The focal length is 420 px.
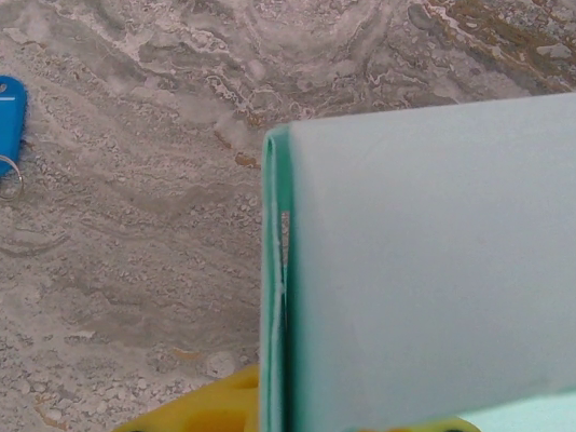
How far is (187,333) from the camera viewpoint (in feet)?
0.521

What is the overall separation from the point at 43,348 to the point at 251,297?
8.0cm

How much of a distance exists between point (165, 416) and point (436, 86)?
0.180 metres

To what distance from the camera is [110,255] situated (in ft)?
0.544

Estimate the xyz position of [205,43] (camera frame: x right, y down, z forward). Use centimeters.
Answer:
(-3.8, -7.9, 19.6)

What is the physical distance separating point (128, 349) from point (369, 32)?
0.174 metres

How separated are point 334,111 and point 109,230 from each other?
10.8 centimetres

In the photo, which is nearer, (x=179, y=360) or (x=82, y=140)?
(x=179, y=360)

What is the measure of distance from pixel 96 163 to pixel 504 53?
193mm

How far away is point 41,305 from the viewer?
15.9 cm

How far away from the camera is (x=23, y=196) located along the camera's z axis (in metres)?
0.171

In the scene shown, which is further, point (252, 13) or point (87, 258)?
point (252, 13)

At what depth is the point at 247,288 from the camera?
0.540 feet

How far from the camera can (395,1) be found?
208 millimetres

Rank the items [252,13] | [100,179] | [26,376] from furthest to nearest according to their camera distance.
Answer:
[252,13]
[100,179]
[26,376]

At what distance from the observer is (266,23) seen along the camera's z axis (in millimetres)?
200

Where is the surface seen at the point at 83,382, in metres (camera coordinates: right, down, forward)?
(-0.075, 0.061, 0.152)

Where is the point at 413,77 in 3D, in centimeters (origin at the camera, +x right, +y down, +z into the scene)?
(5.8, -6.4, 19.6)

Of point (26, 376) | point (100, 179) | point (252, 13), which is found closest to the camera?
point (26, 376)

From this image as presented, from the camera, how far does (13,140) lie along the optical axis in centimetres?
17.3

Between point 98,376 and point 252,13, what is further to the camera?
point 252,13

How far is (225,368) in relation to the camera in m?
0.156
